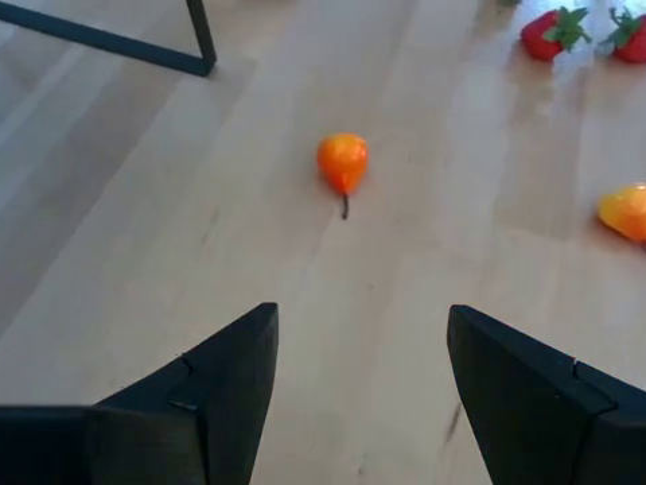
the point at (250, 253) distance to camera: 25.6 centimeters
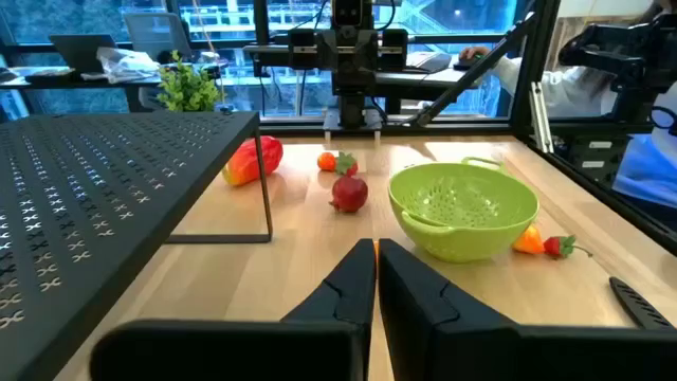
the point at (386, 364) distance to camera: 26.1 centimeters
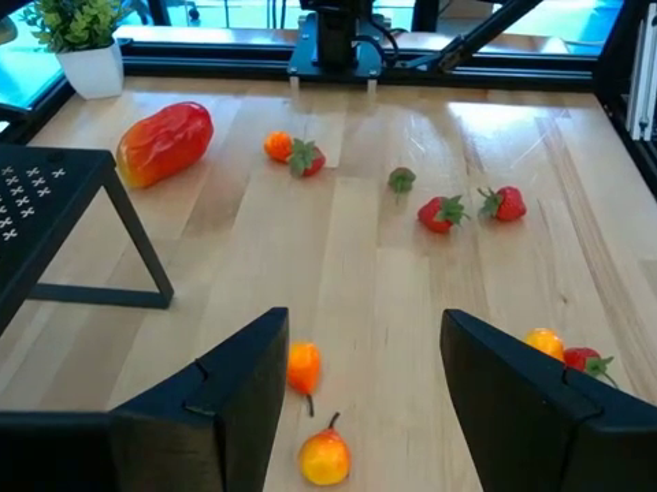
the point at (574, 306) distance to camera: 36.6 centimeters
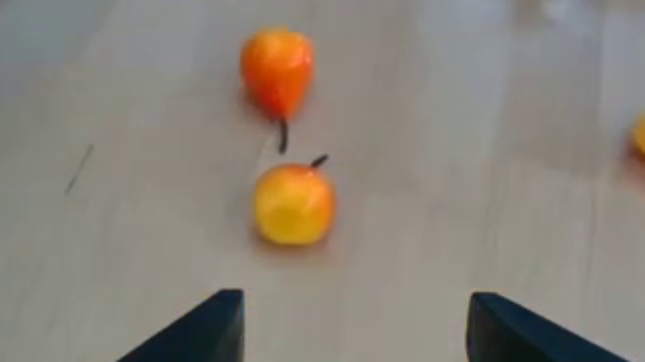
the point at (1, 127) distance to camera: 26.1 centimeters
